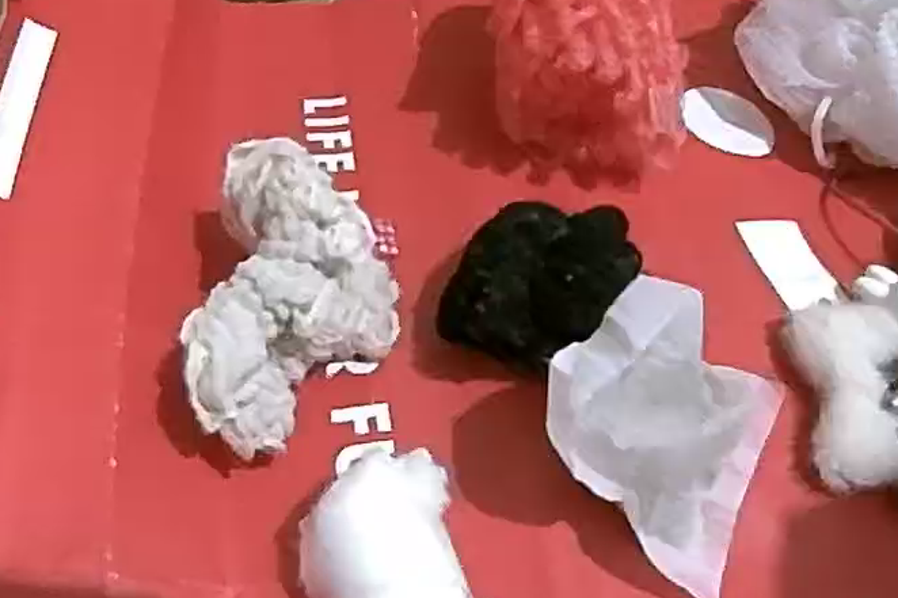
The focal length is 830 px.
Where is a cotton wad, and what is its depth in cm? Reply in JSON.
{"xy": [399, 591], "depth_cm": 13.6}
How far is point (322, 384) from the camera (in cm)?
17.9
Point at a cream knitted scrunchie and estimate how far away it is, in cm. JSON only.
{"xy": [290, 300], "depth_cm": 15.3}
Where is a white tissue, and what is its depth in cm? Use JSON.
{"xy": [658, 422], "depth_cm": 15.4}
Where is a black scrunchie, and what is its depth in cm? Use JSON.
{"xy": [536, 280], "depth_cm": 15.9}
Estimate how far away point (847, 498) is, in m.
0.169
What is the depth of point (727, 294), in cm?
19.5
